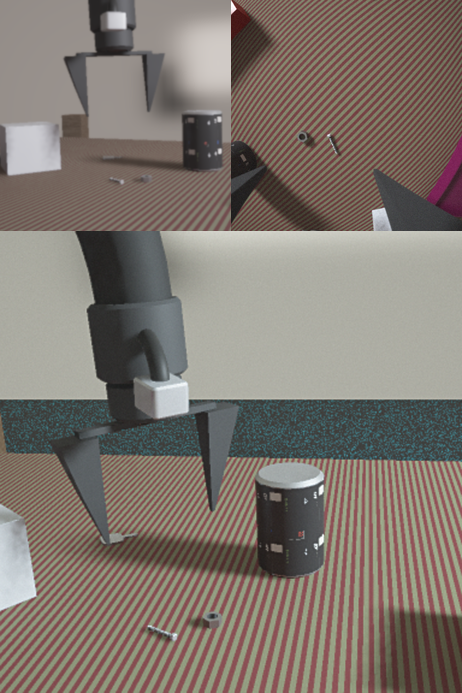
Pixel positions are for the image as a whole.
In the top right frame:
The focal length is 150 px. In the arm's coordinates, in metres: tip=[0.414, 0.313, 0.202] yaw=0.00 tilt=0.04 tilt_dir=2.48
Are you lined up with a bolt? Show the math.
Bolt: at (332, 143)
Spot straight below the gripper: (329, 138)
Offset right in the picture ≈ 0.005 m
Offset up in the picture ≈ -0.007 m
Picture right, in the arm's axes = (cos(yaw), sin(yaw)) = (cos(0.00), sin(0.00)) = (1.000, 0.000)
Picture up, in the arm's axes = (-sin(yaw), cos(yaw)) = (0.000, 1.000)
Move = offset right × picture right + offset up × picture up = 0.005 × (1.000, 0.000) + (-0.007) × (0.000, 1.000) = (0.005, -0.007) m
New position = tip + move = (0.414, 0.313) + (0.005, -0.007) = (0.419, 0.306) m
Length of the move = √(0.005² + (-0.007)²) = 0.009 m
Lined up (within 0.02 m)? 0.009 < 0.02, so yes
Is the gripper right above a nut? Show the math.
Nut: at (300, 138)
Spot straight below the gripper: (329, 138)
Offset right in the picture ≈ -0.047 m
Offset up in the picture ≈ 0.000 m
Picture right, in the arm's axes = (cos(yaw), sin(yaw)) = (cos(0.00), sin(0.00)) = (1.000, 0.000)
Picture up, in the arm's axes = (-sin(yaw), cos(yaw)) = (0.000, 1.000)
Move = offset right × picture right + offset up × picture up = -0.047 × (1.000, 0.000) + 0.000 × (0.000, 1.000) = (-0.047, 0.000) m
New position = tip + move = (0.414, 0.313) + (-0.047, 0.000) = (0.367, 0.313) m
Length of the move = √((-0.047)² + 0.000²) = 0.047 m
Lined up (within 0.02 m)? 0.047 ≥ 0.02, so no
